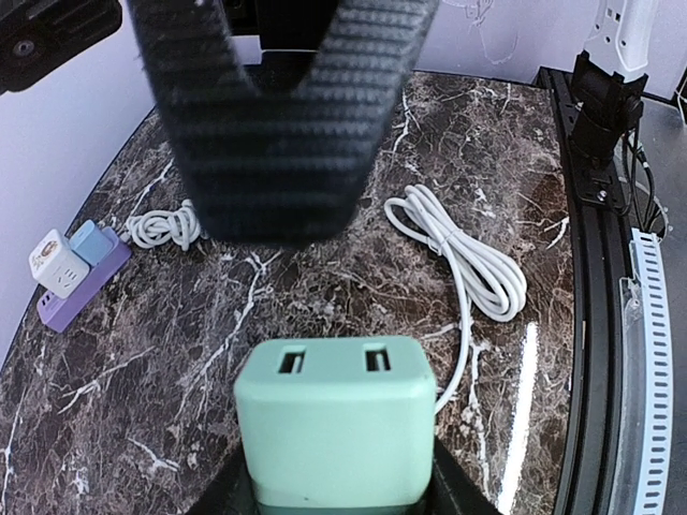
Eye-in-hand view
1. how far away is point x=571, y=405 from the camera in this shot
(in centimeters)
26.9 cm.
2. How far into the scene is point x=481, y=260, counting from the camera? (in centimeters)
31.9 cm.
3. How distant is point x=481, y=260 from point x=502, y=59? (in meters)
0.447 m.
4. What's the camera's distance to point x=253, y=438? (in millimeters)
66 mm.
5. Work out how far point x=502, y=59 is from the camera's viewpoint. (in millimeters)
539 mm.
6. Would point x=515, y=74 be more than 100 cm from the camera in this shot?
No.
